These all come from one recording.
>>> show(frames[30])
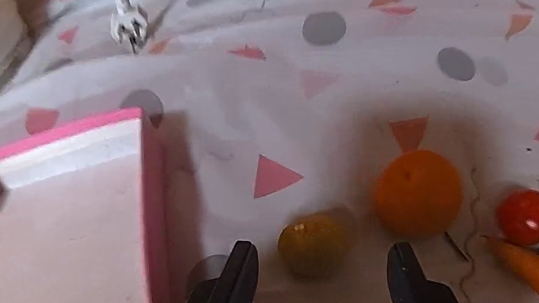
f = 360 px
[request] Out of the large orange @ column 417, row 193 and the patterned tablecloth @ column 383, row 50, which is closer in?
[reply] The large orange sits closer.
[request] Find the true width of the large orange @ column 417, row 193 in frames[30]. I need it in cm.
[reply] It measures about 4.0 centimeters.
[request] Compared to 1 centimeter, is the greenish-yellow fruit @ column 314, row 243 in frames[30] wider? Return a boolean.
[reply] true
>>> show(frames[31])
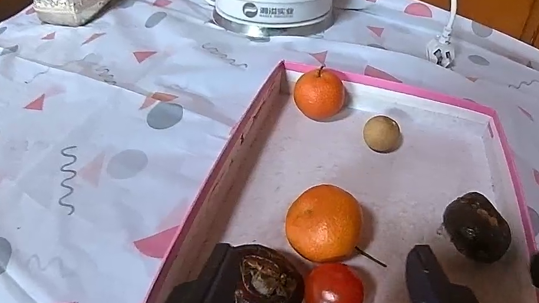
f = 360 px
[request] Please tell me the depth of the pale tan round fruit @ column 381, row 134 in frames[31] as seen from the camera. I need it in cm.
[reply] 25.0 centimeters, roughly.
